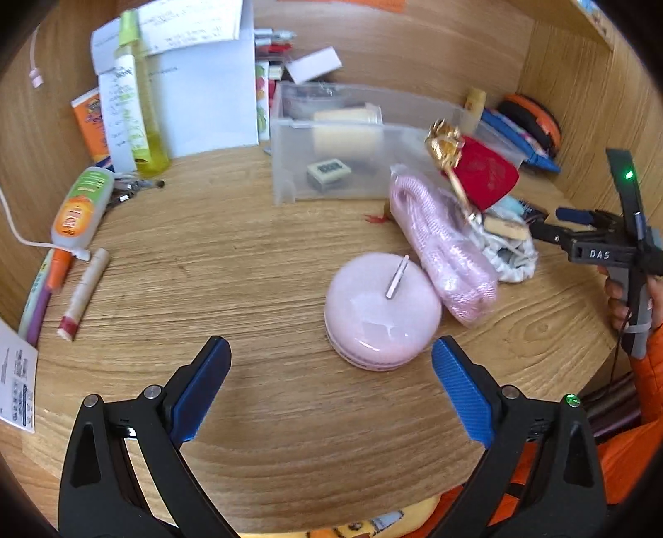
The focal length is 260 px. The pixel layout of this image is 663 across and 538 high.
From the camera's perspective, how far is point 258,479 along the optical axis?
89 millimetres

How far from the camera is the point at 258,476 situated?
9.0 centimetres

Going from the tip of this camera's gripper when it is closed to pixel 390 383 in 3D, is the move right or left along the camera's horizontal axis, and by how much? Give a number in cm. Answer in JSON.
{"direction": "right", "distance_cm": 3.2}

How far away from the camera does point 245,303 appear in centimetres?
15.2

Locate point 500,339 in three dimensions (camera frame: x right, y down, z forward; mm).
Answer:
(119, 50, 148)

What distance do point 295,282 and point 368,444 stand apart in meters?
0.108

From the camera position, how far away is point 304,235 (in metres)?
0.192

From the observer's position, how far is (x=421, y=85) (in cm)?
36.5

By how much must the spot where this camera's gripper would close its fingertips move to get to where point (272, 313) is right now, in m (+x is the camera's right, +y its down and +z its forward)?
(-0.036, -0.008, 0.019)

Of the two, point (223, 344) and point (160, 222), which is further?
point (160, 222)

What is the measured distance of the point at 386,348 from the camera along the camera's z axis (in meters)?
0.109

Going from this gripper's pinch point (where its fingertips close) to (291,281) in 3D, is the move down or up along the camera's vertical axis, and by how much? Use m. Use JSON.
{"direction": "up", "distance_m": 0.027}

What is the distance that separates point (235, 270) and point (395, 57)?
43.2 centimetres

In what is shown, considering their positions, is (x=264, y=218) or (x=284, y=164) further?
(x=264, y=218)

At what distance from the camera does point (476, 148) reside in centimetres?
16.7

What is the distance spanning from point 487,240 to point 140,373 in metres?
0.245

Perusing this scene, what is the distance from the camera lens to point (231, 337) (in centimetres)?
13.7

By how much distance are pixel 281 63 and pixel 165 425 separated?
346 millimetres

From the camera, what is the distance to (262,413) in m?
0.112

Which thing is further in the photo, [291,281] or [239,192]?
[239,192]

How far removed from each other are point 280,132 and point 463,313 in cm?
16.3

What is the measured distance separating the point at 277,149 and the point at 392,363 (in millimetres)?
158

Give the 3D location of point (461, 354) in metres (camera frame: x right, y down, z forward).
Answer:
(0.052, 0.034, 0.089)

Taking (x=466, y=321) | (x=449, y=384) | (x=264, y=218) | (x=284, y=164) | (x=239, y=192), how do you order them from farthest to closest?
(x=239, y=192), (x=264, y=218), (x=284, y=164), (x=466, y=321), (x=449, y=384)

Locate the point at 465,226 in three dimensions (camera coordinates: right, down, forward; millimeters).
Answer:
(92, -29, 160)

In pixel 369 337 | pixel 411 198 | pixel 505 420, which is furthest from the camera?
pixel 411 198

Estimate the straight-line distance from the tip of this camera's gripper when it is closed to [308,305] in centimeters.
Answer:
3.2
